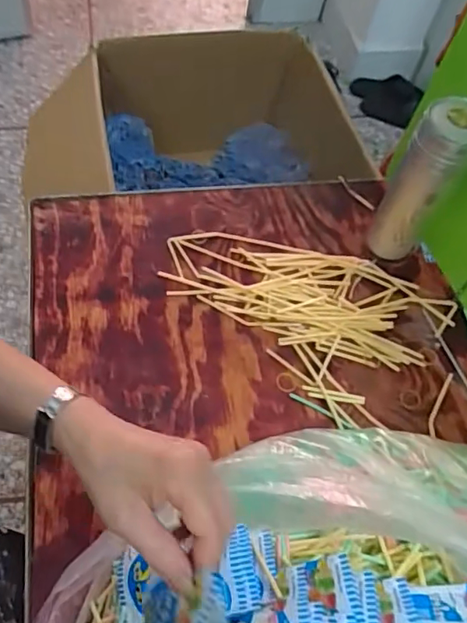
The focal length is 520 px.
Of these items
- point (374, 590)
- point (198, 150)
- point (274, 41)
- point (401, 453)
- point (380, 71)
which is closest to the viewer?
point (374, 590)

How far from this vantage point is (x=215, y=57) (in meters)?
1.099

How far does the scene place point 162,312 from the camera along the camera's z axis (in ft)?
2.010

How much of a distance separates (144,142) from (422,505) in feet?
3.357

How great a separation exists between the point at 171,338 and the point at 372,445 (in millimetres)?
240

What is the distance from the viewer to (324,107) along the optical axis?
112.1cm

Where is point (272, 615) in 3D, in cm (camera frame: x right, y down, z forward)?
(2.7, 21.7, 36.2)

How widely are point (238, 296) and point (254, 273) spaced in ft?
0.135

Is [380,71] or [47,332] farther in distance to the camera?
[380,71]

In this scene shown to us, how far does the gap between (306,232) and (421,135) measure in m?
0.190

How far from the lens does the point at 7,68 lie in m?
1.915

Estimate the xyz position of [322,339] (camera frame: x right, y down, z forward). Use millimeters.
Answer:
(97, 34, 606)

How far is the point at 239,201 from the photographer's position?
0.730 m

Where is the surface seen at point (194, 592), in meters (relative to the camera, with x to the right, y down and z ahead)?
(-0.022, 0.159, 0.282)

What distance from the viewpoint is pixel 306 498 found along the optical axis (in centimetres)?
40.1

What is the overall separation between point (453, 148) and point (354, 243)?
0.618 ft

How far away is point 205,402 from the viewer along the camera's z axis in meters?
0.549

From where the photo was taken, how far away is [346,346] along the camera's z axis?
0.609 meters

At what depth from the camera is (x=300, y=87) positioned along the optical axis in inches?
44.21

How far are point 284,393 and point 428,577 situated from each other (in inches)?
8.76

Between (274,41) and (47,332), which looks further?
(274,41)

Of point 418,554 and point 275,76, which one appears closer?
point 418,554

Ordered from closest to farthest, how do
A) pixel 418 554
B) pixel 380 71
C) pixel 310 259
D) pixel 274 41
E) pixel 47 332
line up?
pixel 418 554 → pixel 47 332 → pixel 310 259 → pixel 274 41 → pixel 380 71
